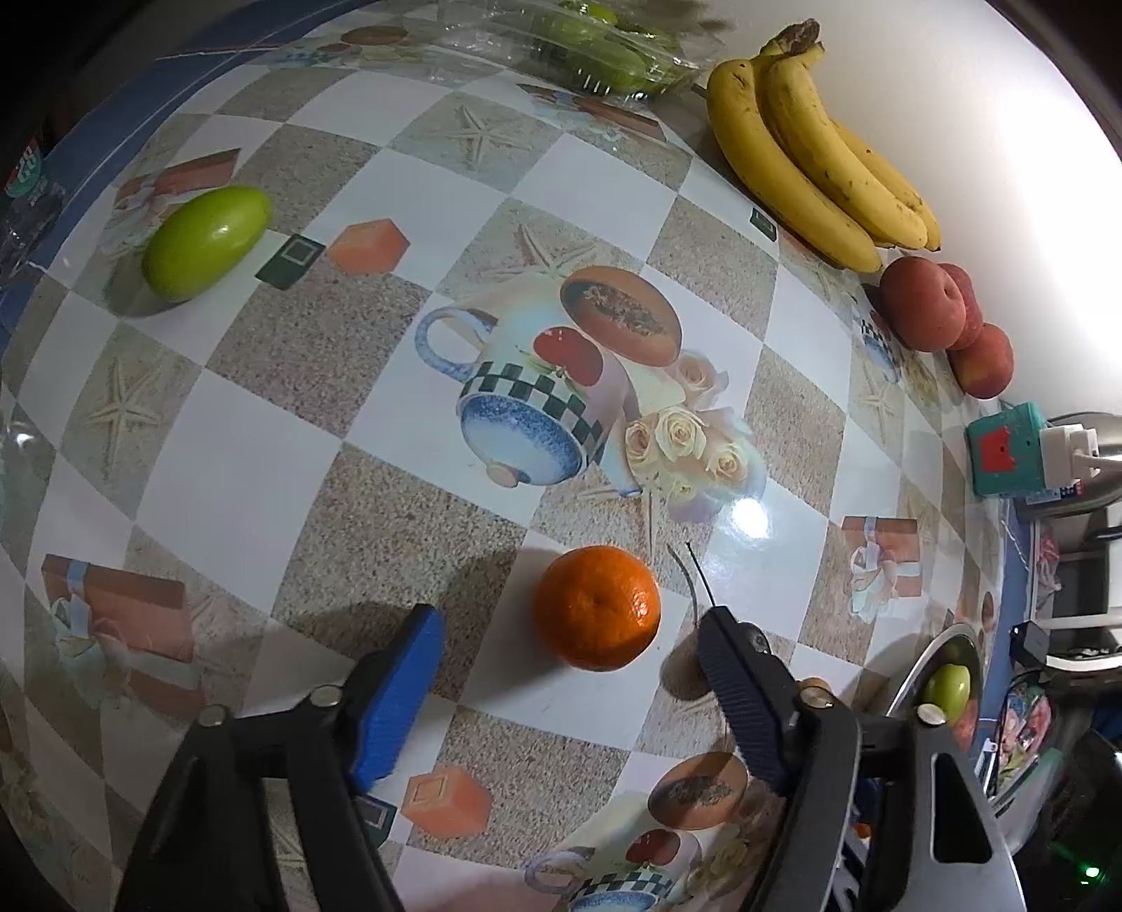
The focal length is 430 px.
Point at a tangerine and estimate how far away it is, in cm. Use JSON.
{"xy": [597, 606], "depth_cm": 11.0}
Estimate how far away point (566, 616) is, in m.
0.112
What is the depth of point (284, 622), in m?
0.110
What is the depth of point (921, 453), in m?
0.225
